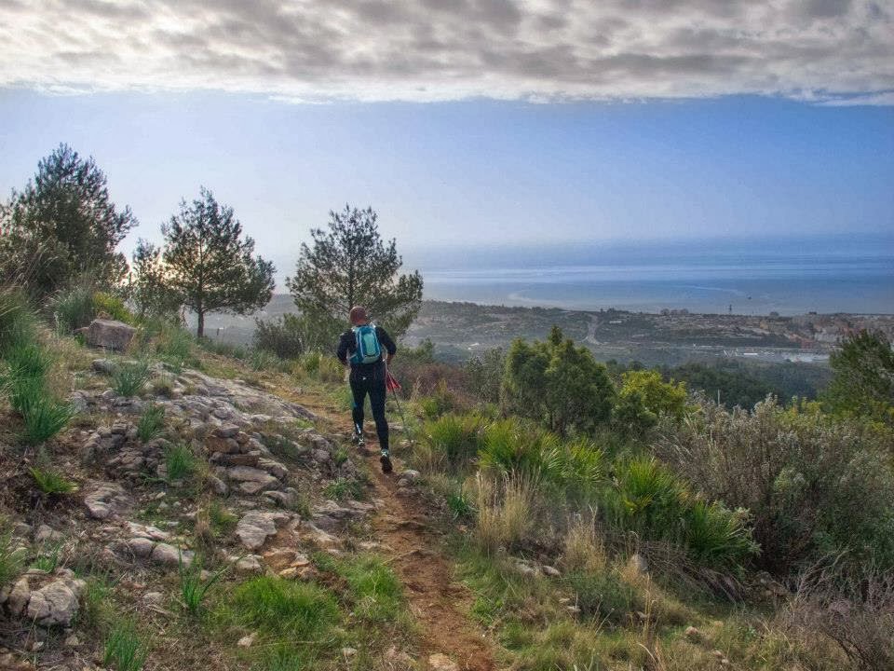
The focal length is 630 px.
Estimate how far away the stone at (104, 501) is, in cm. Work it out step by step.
Edge pixels: (82, 501), (131, 501)
True span ≈ 36.1 cm
Span in the image = 131 - 82 = 49 px
Depth = focal length * true span / span in the image = 630 * 36.1 / 49 = 464.1 cm
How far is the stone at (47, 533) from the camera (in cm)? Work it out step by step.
Edge pixels: (34, 537), (65, 535)
True span ≈ 19.5 cm
Span in the image = sqrt((65 - 34)^2 + (537 - 535)^2) = 31 px
Depth = focal length * true span / span in the image = 630 * 19.5 / 31 = 396.3 cm
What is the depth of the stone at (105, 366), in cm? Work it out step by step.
Edge pixels: (91, 362), (115, 370)
True span ≈ 31.8 cm
Span in the image = sqrt((115 - 91)^2 + (370 - 362)^2) = 25 px
Depth = focal length * true span / span in the image = 630 * 31.8 / 25 = 801.4 cm
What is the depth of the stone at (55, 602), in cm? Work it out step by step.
Edge pixels: (27, 602), (80, 602)
True span ≈ 26.4 cm
Span in the image = 80 - 27 = 53 px
Depth = focal length * true span / span in the image = 630 * 26.4 / 53 = 313.8 cm
